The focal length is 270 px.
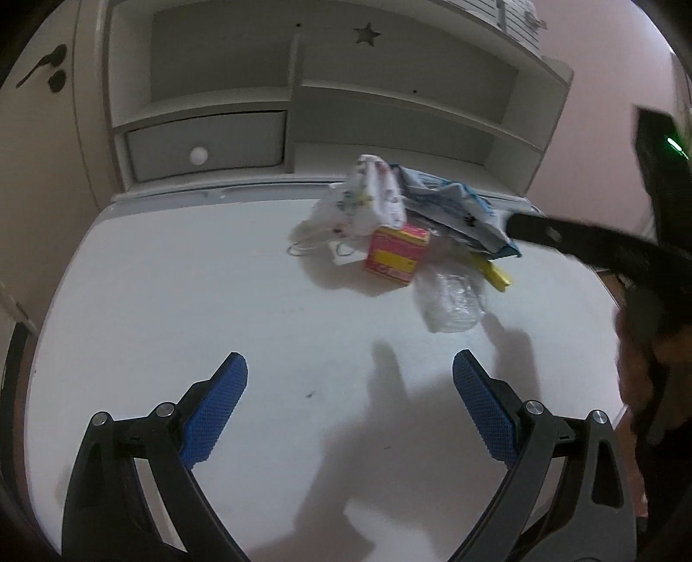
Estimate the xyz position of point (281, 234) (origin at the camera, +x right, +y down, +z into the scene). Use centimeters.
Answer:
(-6.5, -4.5, 25.2)

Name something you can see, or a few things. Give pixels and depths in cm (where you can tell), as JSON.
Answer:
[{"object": "white desk", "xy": [172, 303], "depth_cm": 17.8}, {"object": "round knob", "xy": [198, 154], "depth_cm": 28.0}, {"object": "white patterned wrapper", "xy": [371, 195], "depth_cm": 19.9}, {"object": "clear plastic wrapper", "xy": [452, 303]}]

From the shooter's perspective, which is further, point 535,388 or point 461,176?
point 461,176

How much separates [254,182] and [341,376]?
0.267 m

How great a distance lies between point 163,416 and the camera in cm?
5.8

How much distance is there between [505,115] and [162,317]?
2.391 feet

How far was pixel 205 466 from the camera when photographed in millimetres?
108

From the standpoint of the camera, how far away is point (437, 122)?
0.466m

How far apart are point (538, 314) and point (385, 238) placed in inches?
7.71

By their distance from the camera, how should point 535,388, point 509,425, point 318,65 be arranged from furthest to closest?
point 318,65 > point 535,388 > point 509,425

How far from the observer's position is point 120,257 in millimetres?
195

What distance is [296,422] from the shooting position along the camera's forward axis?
0.140 m

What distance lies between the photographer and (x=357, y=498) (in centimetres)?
11.3

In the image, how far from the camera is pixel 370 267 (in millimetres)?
231

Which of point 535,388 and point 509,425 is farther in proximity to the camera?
point 535,388

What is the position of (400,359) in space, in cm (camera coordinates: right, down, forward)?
(3.8, 5.6, 18.1)

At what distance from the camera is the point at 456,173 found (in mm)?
466

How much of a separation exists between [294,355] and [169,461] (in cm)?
12.9
